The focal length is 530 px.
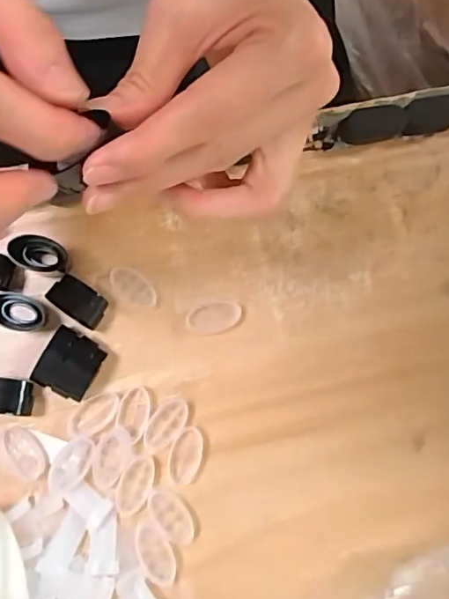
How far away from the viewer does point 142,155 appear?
0.169 m

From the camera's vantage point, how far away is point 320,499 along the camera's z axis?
325 mm

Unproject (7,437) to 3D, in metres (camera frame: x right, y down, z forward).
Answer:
(-0.125, 0.076, 0.307)

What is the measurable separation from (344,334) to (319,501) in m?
0.095

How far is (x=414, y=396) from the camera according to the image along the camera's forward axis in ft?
1.100

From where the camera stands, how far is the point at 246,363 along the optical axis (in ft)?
1.072

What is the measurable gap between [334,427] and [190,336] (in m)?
0.097

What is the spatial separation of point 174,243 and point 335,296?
0.103m

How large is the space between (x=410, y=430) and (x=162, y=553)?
0.513ft

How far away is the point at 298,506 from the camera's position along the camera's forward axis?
325mm

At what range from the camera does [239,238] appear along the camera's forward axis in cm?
33.1

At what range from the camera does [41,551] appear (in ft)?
0.983

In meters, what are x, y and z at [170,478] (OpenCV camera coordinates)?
(-0.033, 0.097, 0.314)

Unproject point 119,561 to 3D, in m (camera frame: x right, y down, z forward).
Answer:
(-0.059, 0.138, 0.305)

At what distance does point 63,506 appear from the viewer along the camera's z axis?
30.9cm

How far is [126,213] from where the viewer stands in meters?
0.321

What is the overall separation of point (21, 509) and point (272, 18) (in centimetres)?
27.6

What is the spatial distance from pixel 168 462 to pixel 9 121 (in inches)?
8.69
